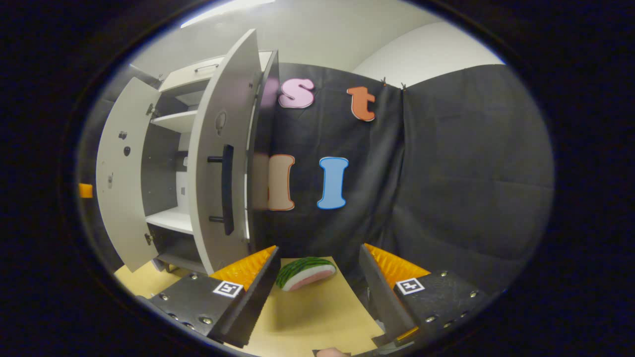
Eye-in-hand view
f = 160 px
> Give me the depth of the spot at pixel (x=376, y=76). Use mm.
1220 mm
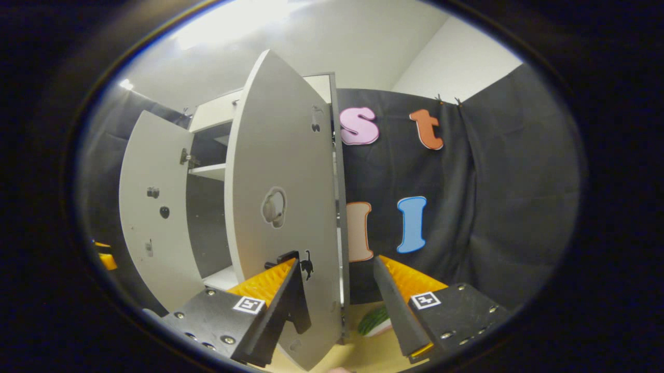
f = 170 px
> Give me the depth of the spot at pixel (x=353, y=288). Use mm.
684 mm
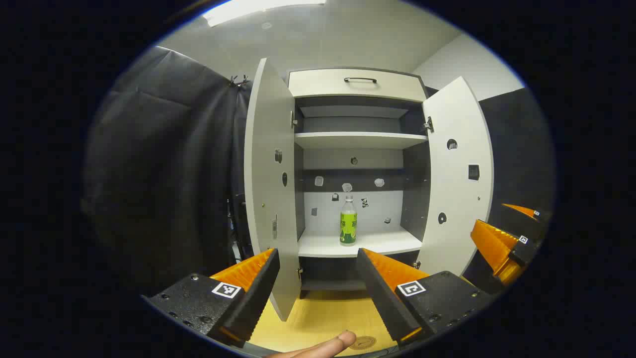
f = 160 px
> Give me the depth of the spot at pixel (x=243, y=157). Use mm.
799 mm
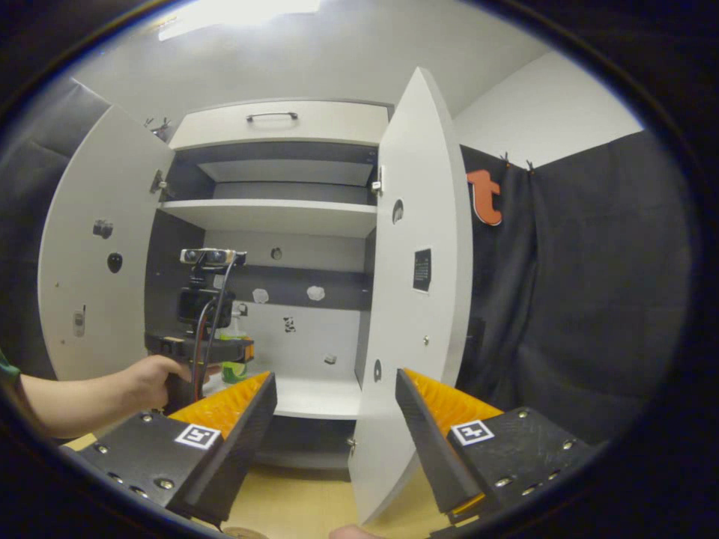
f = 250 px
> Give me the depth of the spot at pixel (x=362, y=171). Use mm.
567 mm
